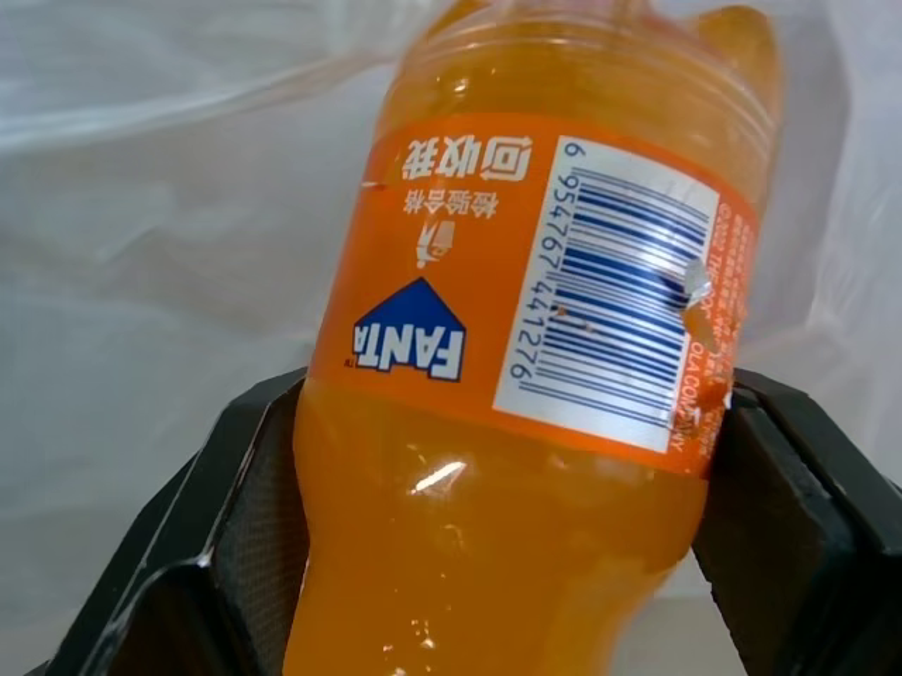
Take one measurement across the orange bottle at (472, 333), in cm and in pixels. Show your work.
Actual span ≈ 5.3 cm
Edges: (329, 305), (728, 384)
Apparent span = √((728 - 329)² + (384 - 305)²) = 407 px
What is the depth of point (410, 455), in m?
0.06
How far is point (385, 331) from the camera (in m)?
0.07
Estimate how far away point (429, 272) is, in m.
0.07
